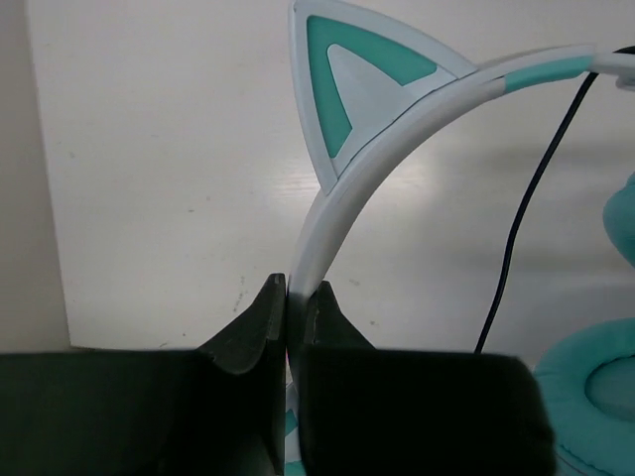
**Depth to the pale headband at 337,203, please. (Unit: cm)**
11.3 centimetres.

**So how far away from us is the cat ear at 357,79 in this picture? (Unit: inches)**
4.1 inches.

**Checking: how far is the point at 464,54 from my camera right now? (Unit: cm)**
31.0 centimetres.

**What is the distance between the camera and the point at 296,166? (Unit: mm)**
369 millimetres.

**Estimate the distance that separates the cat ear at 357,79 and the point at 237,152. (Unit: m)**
0.302 metres.

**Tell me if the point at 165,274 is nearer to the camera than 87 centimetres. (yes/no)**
Yes.

